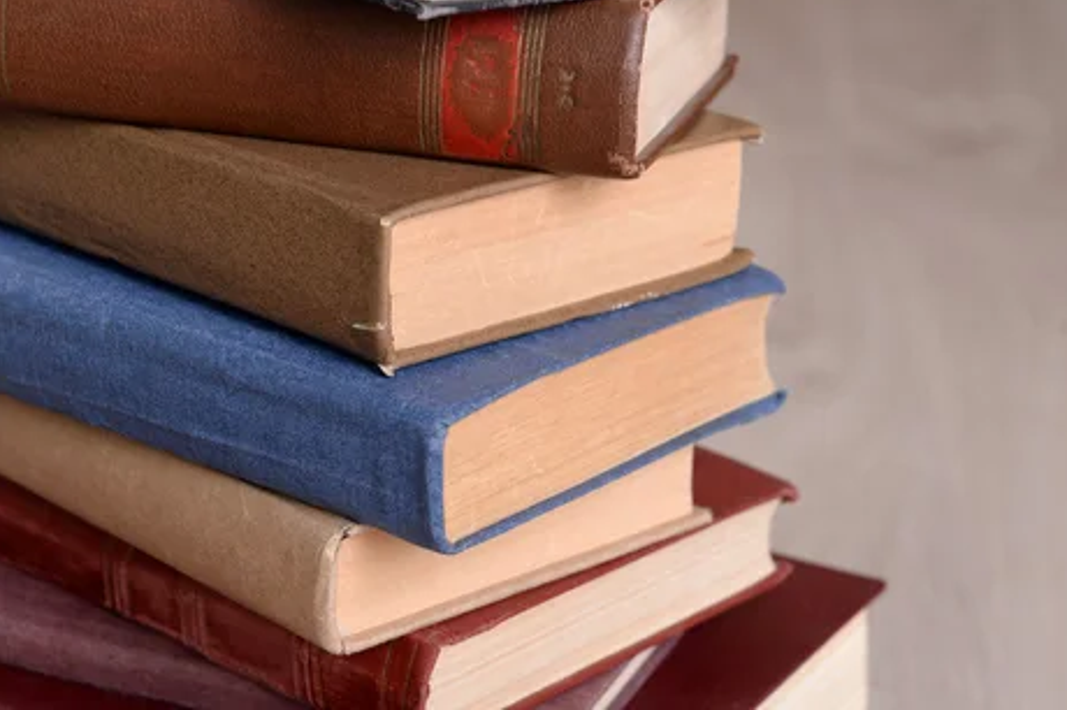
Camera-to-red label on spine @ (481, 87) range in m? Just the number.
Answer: 0.890
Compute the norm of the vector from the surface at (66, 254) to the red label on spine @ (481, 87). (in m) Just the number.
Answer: 0.153
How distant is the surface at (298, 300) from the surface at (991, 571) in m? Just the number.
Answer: 0.352
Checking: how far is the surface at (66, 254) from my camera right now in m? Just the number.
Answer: 0.965
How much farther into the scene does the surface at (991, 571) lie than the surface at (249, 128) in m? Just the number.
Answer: 0.229
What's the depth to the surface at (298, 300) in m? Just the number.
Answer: 0.887
